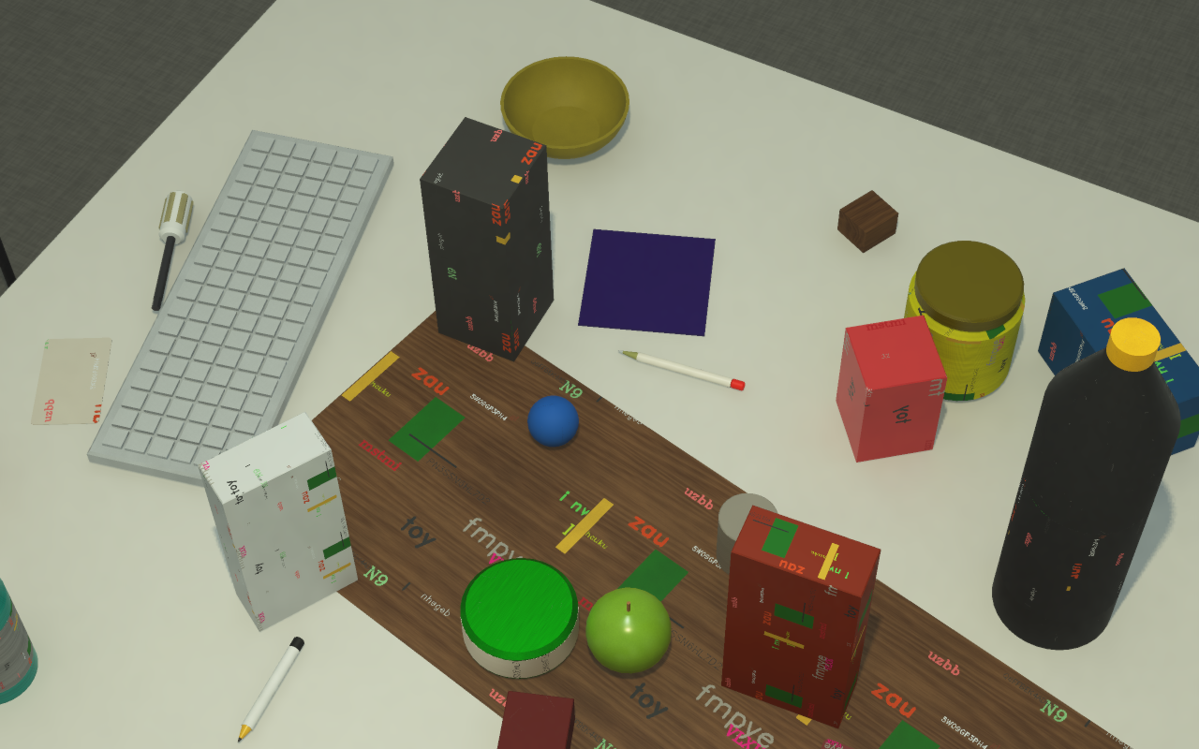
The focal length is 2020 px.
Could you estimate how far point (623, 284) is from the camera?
167.6cm

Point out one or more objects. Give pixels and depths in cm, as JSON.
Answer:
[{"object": "bowl", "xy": [566, 105], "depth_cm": 179.8}, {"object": "bottle", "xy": [1087, 491], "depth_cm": 130.6}]

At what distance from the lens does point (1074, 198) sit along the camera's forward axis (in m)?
1.730

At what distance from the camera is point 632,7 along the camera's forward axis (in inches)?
122.17

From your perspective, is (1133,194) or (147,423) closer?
(147,423)

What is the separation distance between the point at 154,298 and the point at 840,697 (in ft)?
2.160

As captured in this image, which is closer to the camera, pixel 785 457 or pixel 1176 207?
pixel 785 457

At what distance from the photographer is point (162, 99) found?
2.995 meters

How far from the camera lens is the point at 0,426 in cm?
159.8

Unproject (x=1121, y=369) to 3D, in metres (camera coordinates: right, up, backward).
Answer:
(0.322, 0.003, -1.249)

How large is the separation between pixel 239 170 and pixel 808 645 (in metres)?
0.692

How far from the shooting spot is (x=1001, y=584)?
4.789 feet

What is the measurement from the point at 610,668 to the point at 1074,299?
466 millimetres

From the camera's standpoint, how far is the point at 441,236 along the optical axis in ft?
5.067

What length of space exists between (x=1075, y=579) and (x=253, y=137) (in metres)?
0.812

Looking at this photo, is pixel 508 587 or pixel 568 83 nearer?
pixel 508 587

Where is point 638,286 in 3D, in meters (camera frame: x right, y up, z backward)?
(0.032, 0.072, -1.674)

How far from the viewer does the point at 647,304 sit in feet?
5.453
